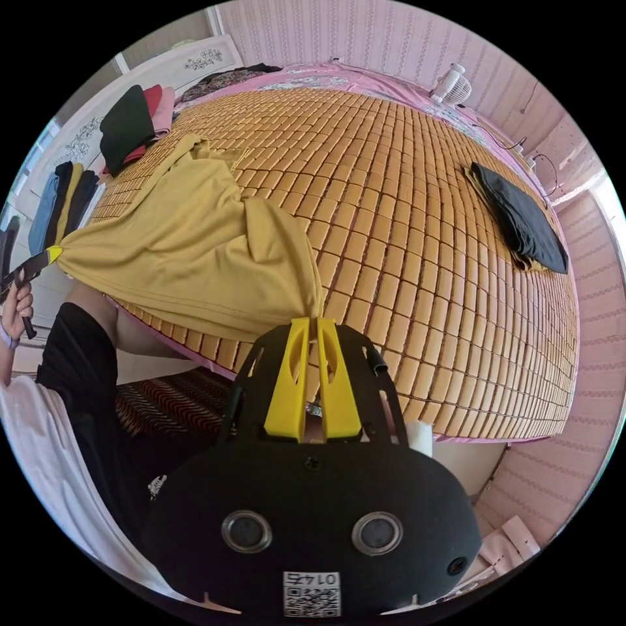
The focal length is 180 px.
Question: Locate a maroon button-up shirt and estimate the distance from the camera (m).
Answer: I don't see any maroon button-up shirt in this image.

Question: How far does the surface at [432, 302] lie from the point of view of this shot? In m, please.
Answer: 0.180m

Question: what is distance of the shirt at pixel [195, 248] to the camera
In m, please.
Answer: 0.181m

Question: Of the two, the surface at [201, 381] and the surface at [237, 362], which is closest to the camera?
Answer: the surface at [237, 362]

